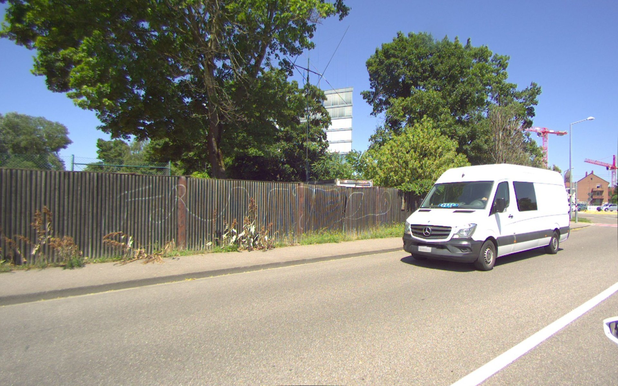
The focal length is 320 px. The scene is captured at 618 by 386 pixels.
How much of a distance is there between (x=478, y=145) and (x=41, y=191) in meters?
24.0

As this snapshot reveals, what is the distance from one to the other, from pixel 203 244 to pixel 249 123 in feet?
33.0

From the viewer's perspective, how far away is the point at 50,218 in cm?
716

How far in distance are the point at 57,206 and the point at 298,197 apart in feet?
21.7

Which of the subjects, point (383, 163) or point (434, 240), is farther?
point (383, 163)

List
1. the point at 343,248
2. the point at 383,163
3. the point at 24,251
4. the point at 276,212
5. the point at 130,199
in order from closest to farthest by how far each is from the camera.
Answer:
1. the point at 24,251
2. the point at 130,199
3. the point at 343,248
4. the point at 276,212
5. the point at 383,163

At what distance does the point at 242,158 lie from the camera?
34.9 meters

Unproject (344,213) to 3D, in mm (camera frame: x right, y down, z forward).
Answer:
(1298, 696, 12423)

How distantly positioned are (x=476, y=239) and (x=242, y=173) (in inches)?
1247

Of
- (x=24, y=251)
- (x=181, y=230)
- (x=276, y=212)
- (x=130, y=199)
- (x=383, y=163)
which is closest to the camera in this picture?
(x=24, y=251)

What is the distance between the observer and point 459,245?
292 inches

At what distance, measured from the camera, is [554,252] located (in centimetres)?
956

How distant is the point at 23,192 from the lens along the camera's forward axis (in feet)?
22.5

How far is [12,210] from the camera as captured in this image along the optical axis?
6767mm

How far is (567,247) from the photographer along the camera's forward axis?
1052cm

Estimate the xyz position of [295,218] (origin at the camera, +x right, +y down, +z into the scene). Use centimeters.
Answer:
(-54, 78, 1109)

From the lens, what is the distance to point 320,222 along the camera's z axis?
1177 centimetres

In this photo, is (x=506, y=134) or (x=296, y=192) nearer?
(x=296, y=192)

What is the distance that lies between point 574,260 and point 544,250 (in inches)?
66.8

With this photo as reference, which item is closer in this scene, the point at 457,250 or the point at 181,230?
the point at 457,250

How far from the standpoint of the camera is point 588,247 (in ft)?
35.3

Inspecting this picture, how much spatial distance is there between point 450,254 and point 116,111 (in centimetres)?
1425

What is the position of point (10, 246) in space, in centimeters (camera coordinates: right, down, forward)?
(-625, 103, 659)
